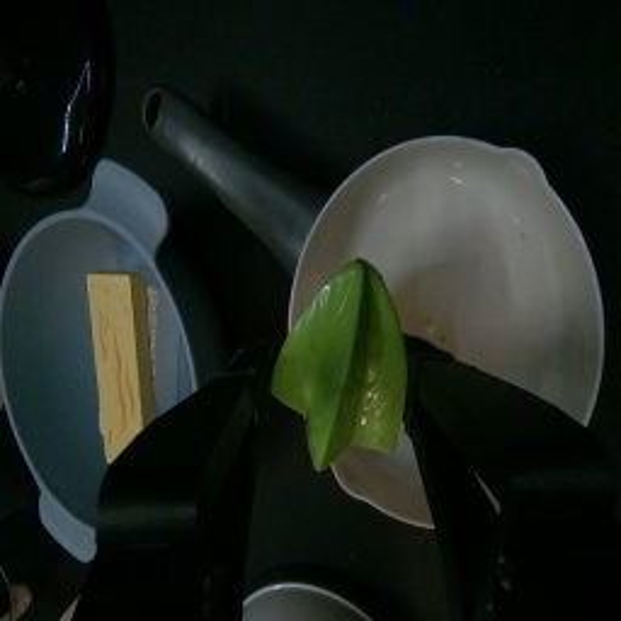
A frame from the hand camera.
depth to the surface at (161, 382):
21 centimetres
yellow block (x, y):
(115, 365)
